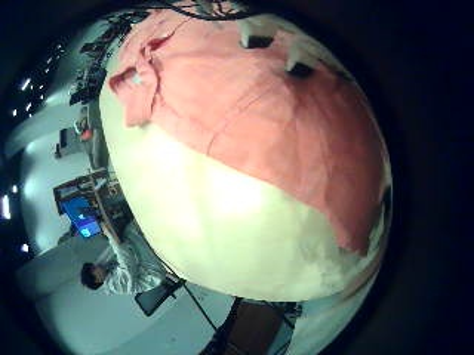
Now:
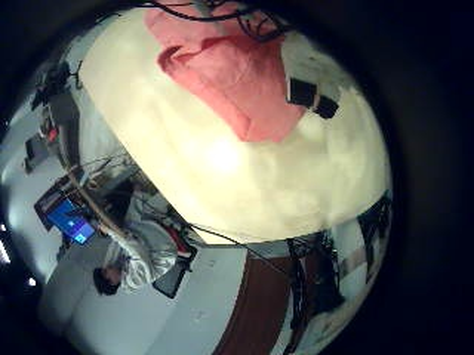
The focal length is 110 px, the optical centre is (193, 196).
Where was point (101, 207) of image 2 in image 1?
[108, 213]
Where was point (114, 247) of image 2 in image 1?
[110, 251]
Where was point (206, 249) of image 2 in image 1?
hidden
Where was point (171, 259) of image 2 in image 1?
[155, 279]
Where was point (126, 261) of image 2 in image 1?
[115, 266]
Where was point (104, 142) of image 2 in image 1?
hidden
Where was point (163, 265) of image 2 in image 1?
[147, 282]
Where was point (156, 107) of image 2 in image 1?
[124, 152]
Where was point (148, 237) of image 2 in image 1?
[141, 252]
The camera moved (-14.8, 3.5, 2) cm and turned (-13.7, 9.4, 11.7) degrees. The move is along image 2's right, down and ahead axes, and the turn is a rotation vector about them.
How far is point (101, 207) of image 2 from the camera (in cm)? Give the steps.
In image 1: (108, 213)
Lens distortion: too large to triangulate
Depth ≈ 66.6 cm
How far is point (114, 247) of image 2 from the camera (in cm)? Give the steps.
In image 1: (110, 251)
Lens distortion: too large to triangulate
Depth ≈ 88.0 cm
